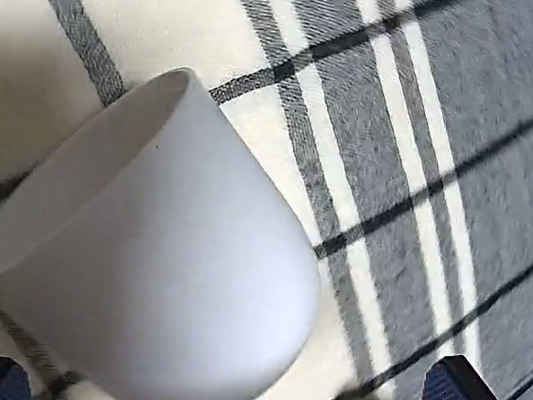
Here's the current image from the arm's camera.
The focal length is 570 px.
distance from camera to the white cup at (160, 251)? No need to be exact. approx. 4 inches
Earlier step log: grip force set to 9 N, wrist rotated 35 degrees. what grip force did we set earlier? 9 N
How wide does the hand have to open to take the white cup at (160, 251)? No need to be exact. approx. 2 inches
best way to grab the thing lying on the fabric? Grip gently, across the sides or by the rim.
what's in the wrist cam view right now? A plain whitish cup-like container lies tilted on a grey, cream and black plaid cloth, with dark gripper tips at the bottom corners.
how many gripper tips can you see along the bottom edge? Two.
